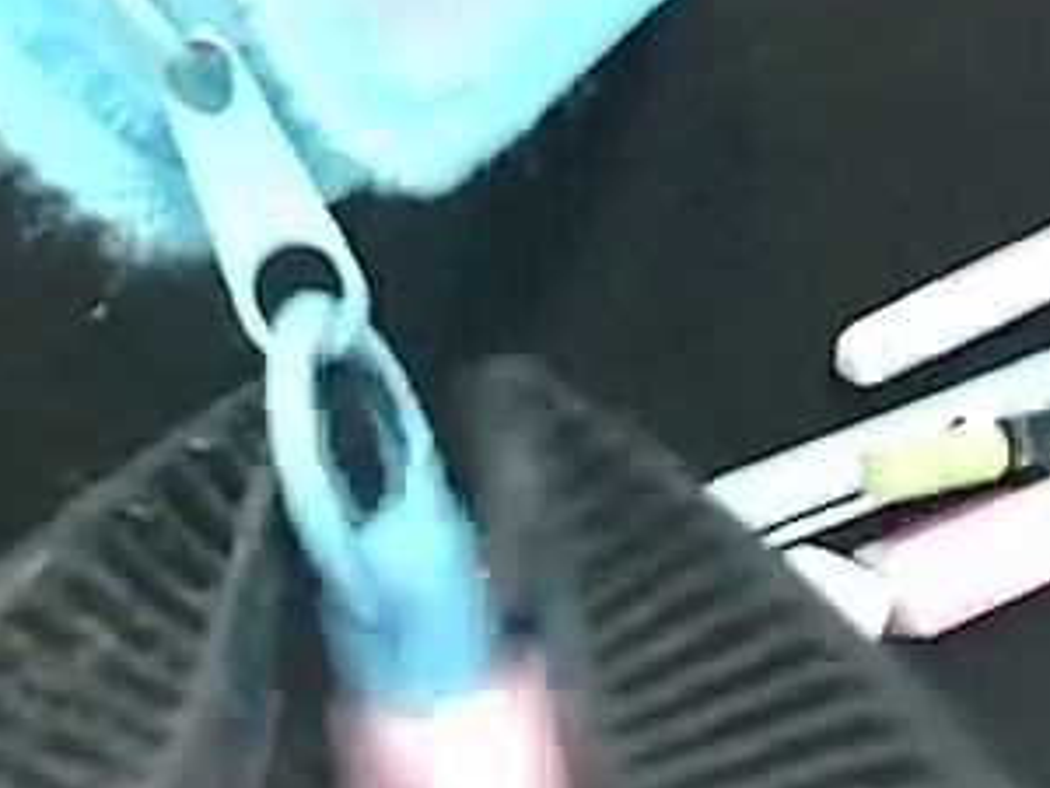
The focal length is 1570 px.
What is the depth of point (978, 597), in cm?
27.4
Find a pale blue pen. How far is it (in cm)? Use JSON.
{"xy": [796, 492], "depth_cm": 26.8}
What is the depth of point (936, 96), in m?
0.304
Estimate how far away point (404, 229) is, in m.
0.273
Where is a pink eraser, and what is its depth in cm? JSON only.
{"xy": [985, 555], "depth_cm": 27.5}
